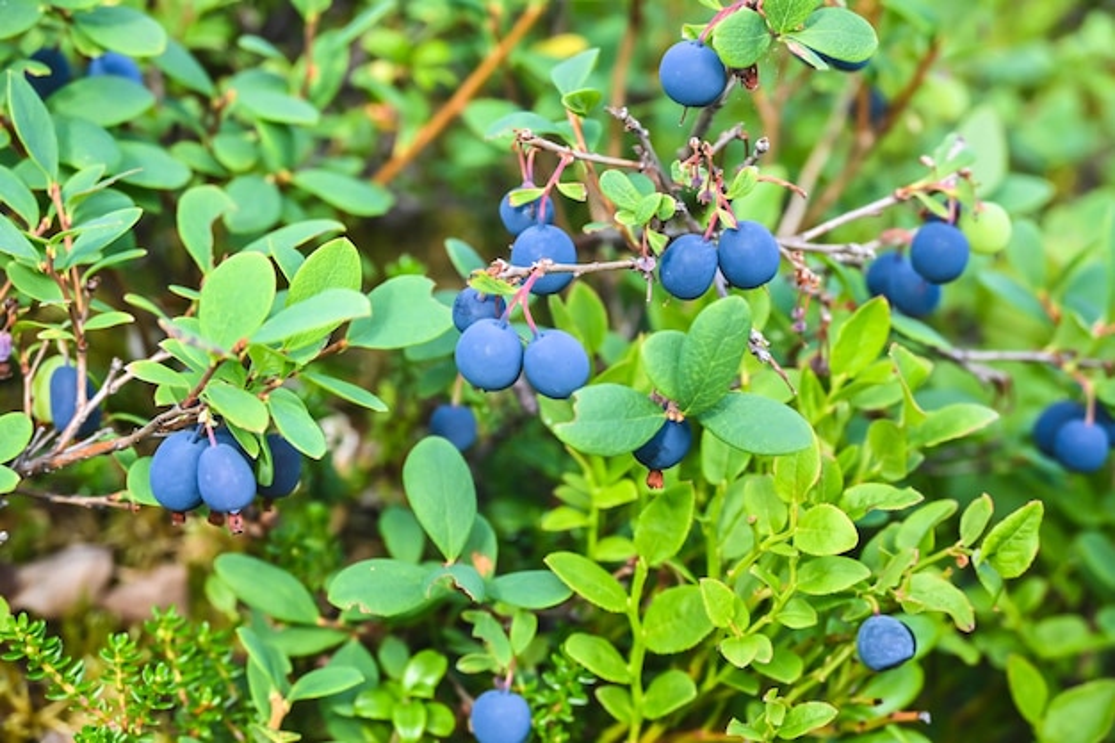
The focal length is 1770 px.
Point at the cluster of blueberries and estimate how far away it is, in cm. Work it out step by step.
Location: (219, 473)
Edges: (150, 474), (301, 473)
Size in the image = √((301 − 150)² + (474 − 473)²) = 151 px
Actual size ≈ 2.0 cm
Distance from the camera = focal length × actual size / size in the image = 1770 × 2.0 / 151 = 23.4 cm
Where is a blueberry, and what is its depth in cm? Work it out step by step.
Location: (177, 471)
Edges: (173, 510), (182, 432)
Size in the image = √((182 − 173)² + (510 − 432)²) = 79 px
Actual size ≈ 1.0 cm
Distance from the camera = focal length × actual size / size in the image = 1770 × 1.0 / 79 = 22.4 cm
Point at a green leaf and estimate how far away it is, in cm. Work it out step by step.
Location: (440, 494)
Edges: (426, 437), (456, 558)
Size in the image = √((456 − 426)² + (558 − 437)²) = 125 px
Actual size ≈ 1.8 cm
Distance from the camera = focal length × actual size / size in the image = 1770 × 1.8 / 125 = 25.5 cm
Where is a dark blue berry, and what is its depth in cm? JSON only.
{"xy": [488, 355], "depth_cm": 22.9}
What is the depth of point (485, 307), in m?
0.24
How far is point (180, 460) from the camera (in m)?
0.23
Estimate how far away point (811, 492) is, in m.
0.25
